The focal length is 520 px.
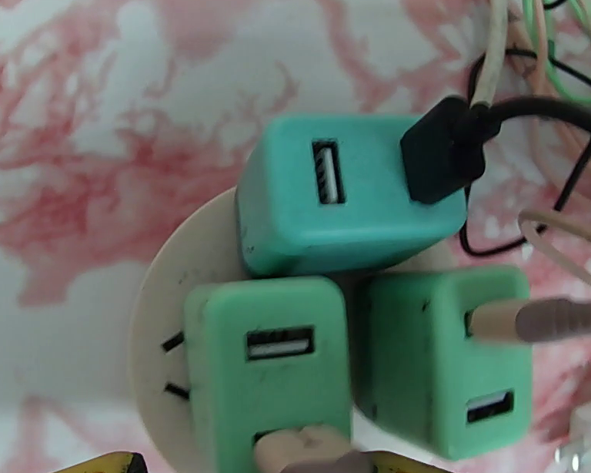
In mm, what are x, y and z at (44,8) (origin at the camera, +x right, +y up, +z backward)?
(-89, 82, -157)

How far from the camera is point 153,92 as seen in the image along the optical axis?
0.536 feet

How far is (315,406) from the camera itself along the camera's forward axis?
89mm

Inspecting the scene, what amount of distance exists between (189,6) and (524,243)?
0.154m

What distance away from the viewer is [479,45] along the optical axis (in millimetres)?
196

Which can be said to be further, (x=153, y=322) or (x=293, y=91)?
(x=293, y=91)

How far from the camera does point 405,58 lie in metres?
0.187

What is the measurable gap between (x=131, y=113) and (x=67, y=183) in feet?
0.102

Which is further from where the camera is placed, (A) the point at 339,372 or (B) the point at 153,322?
(B) the point at 153,322

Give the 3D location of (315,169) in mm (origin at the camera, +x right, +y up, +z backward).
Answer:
(4, 12, -92)

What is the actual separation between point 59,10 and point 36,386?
13.0 centimetres

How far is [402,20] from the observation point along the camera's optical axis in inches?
7.43

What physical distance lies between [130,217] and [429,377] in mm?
104

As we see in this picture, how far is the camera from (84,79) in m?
0.158

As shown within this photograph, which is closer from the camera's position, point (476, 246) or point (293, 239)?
point (293, 239)

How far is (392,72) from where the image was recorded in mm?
185

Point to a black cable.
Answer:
(446, 161)

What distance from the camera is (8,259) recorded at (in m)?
0.147
